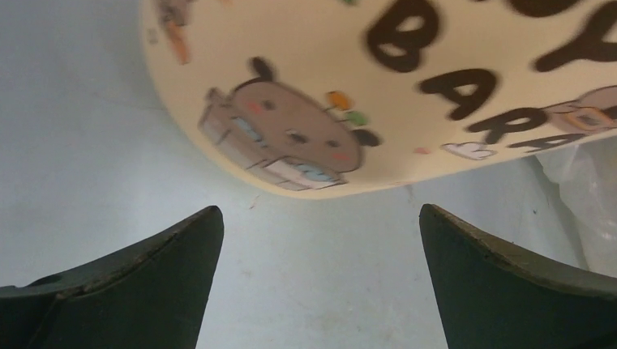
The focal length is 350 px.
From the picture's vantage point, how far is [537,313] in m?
0.066

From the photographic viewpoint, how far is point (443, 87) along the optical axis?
0.089m

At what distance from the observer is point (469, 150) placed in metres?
0.113

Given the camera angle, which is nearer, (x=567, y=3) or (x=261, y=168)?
(x=567, y=3)

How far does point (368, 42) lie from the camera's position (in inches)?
3.43

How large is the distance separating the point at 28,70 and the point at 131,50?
0.169ft

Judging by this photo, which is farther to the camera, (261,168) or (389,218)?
(389,218)

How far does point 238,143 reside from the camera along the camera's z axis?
165mm

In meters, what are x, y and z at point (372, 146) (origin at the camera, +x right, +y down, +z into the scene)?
(0.023, -0.010, 0.125)

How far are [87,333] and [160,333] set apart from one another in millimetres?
31

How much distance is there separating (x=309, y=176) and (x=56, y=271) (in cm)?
12.7

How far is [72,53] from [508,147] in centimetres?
21.8

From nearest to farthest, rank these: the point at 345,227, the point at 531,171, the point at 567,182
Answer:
the point at 345,227
the point at 567,182
the point at 531,171

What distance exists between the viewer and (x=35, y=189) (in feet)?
0.559

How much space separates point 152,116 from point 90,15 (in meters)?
0.066

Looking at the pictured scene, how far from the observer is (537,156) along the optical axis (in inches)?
17.34

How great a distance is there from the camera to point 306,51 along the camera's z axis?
0.328 feet

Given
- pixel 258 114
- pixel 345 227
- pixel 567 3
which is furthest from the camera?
pixel 345 227

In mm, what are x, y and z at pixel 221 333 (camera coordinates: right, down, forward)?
(-49, 90, 200)

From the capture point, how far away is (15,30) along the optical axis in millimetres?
182

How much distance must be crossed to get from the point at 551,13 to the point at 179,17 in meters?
0.118

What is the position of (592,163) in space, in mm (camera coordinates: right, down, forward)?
(369, -14, 434)

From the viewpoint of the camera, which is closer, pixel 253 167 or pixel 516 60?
pixel 516 60
